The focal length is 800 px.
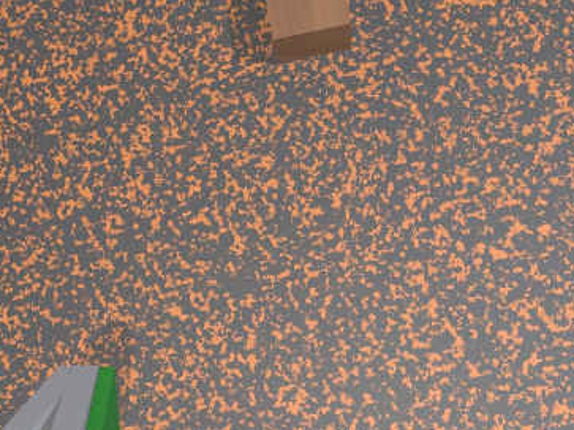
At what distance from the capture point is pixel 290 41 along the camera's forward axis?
31.3 cm

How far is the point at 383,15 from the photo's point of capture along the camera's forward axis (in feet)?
1.10

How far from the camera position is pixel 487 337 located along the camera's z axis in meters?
0.32

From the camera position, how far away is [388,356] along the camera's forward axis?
1.049 feet

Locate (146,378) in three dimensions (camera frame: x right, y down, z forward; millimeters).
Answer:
(-58, 67, 326)

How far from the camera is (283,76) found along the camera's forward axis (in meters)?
0.34

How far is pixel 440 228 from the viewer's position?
1.064 ft

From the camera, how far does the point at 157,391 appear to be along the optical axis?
325 millimetres

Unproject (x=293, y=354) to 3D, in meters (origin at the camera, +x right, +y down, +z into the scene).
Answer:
(0.002, 0.056, 0.323)

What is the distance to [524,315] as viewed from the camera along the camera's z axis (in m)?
0.32

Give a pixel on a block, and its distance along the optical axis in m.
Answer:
[307,7], 0.308 m

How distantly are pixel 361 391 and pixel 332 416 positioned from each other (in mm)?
15
